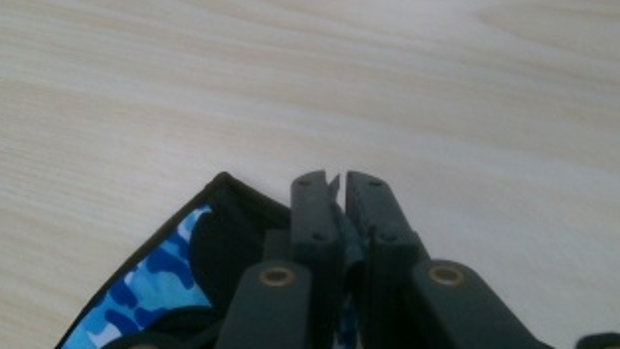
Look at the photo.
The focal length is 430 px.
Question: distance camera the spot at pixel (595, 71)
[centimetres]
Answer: 14.7 centimeters

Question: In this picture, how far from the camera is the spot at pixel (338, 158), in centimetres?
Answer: 14.8 centimeters

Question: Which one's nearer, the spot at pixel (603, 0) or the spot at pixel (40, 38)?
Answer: the spot at pixel (603, 0)

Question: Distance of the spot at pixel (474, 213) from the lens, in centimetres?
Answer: 13.4 centimeters

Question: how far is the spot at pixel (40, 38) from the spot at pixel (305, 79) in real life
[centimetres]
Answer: 12.7 centimeters

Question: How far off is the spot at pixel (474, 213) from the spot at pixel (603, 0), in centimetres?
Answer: 9.5 centimeters

